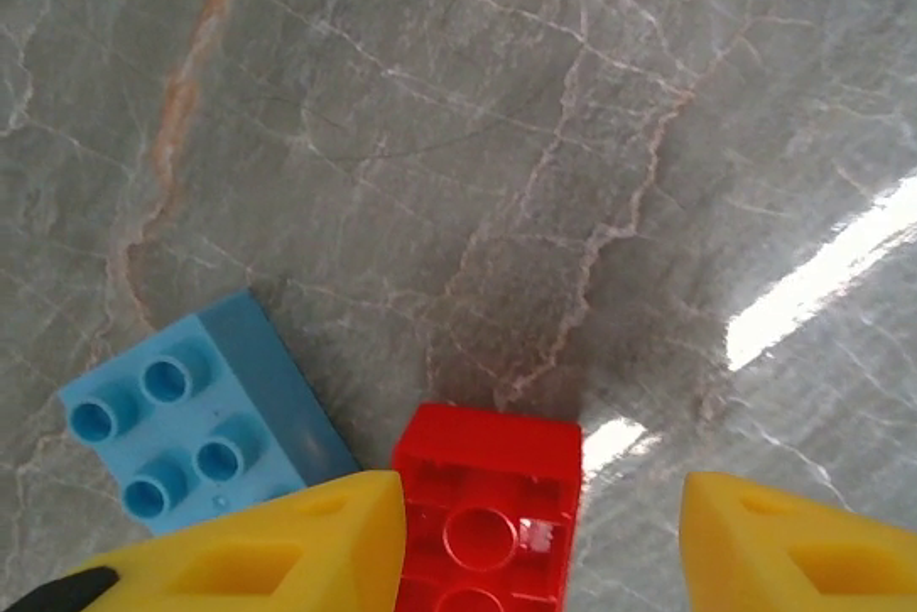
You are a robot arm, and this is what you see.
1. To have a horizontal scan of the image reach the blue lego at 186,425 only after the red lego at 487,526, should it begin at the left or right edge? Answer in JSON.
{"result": "right"}
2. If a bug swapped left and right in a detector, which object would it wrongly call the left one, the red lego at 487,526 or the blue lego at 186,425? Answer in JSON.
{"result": "the red lego"}
